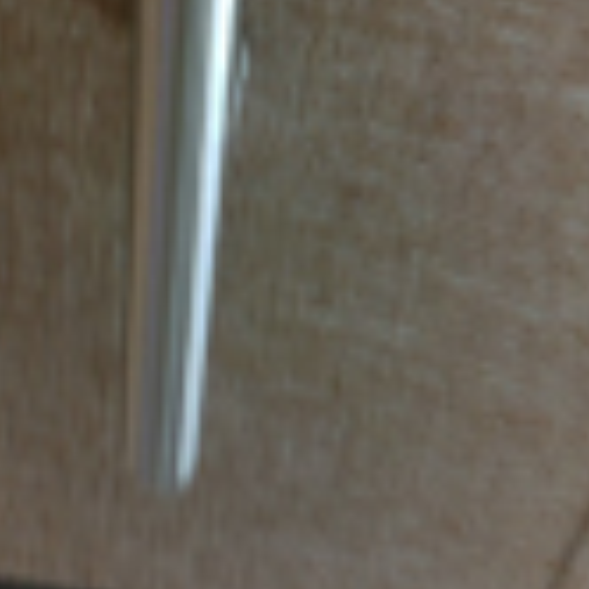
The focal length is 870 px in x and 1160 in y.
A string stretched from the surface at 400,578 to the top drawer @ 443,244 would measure 76 millimeters.
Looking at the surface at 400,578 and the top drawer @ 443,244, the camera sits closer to the top drawer @ 443,244.
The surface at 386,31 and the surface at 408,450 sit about 72 millimeters from each other.
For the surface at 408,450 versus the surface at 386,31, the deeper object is the surface at 408,450.
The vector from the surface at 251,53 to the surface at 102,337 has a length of 54 millimeters.
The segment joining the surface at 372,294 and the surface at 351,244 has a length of 10 millimeters.
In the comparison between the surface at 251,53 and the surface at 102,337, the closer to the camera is the surface at 251,53.
